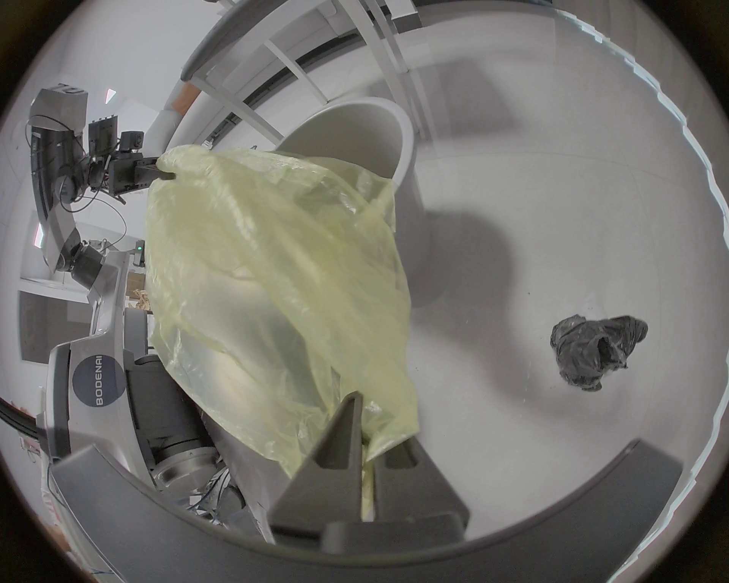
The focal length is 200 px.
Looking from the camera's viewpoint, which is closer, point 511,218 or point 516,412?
point 516,412

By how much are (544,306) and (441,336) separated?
0.604ft

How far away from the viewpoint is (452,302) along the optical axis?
323 mm

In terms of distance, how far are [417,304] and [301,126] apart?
1.103 ft

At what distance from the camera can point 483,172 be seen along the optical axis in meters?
0.316

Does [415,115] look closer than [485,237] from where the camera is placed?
No

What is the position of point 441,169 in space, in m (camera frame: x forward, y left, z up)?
(0.357, -0.161, 0.256)

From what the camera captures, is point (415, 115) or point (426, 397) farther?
point (415, 115)

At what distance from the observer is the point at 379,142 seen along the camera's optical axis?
0.216m

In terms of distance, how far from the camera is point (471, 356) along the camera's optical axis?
0.296 meters

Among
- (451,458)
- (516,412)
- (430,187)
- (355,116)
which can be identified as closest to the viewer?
(355,116)

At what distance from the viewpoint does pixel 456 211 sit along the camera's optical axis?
1.101 feet

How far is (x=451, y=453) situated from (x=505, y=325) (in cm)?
25.2

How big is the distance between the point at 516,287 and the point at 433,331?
0.161m

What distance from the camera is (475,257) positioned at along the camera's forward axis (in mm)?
313

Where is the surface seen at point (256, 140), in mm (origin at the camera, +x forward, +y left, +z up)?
(821, 588, 821)

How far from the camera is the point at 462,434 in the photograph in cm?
28.0

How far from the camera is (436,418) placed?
305mm

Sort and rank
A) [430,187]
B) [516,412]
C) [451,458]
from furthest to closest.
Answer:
[430,187] → [451,458] → [516,412]

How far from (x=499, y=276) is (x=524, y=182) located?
19.6 cm

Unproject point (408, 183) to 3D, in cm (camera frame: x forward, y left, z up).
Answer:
(14.0, -3.4, 8.5)

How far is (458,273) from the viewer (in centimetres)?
32.4

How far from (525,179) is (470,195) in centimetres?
11.9
